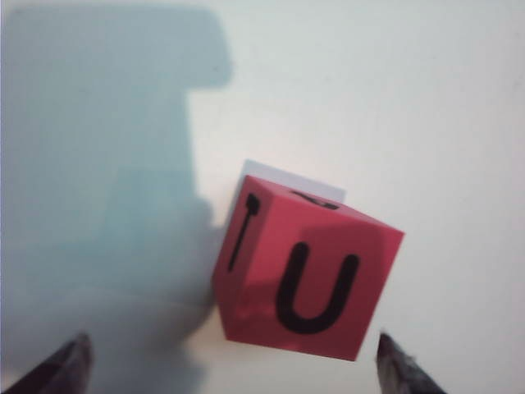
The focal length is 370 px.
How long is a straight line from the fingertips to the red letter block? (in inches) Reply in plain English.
Close to 1.5 inches.
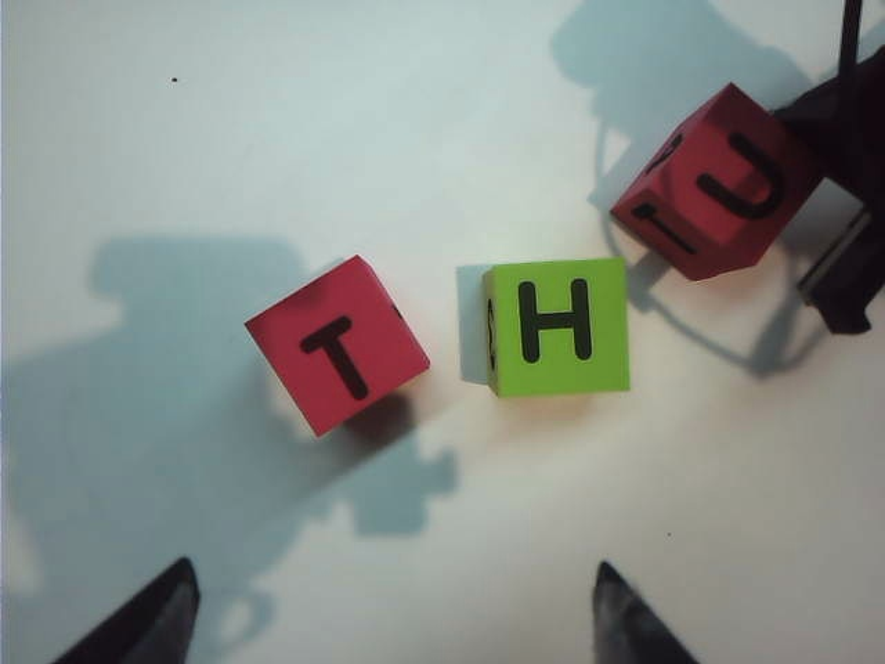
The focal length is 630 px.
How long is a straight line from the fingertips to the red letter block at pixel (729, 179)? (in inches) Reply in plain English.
Close to 8.2 inches.
